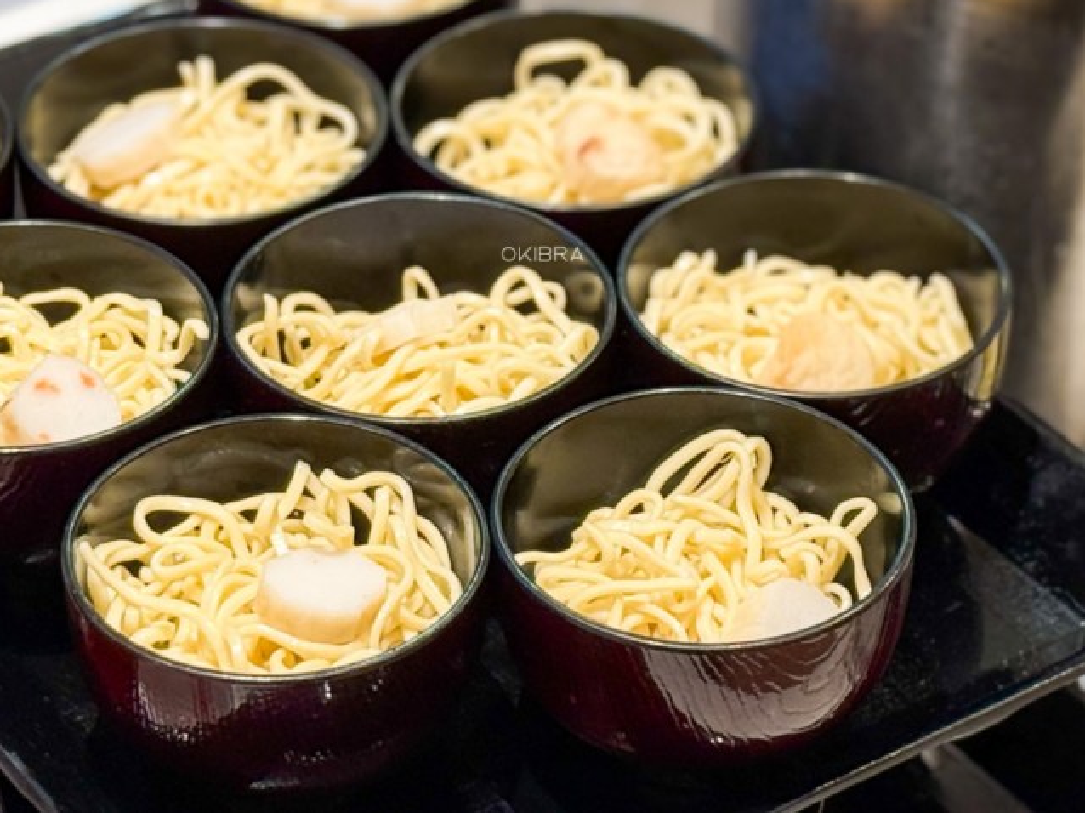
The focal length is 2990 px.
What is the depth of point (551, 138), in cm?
100.7
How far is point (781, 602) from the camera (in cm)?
80.8
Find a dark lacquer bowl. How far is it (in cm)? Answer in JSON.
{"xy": [271, 704], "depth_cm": 76.4}
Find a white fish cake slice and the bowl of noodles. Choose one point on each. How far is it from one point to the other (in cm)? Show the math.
White fish cake slice: pixel (320, 594), depth ≈ 80.8 cm
Bowl of noodles: pixel (699, 574), depth ≈ 84.1 cm
Difference across the image ≈ 10.5 cm
Depth difference = 84.1 - 80.8 = 3.3 cm
Distance = √(difference across the image² + depth difference²) = √(10.5² + 3.3²) = 11.0 cm
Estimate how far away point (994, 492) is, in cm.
92.0
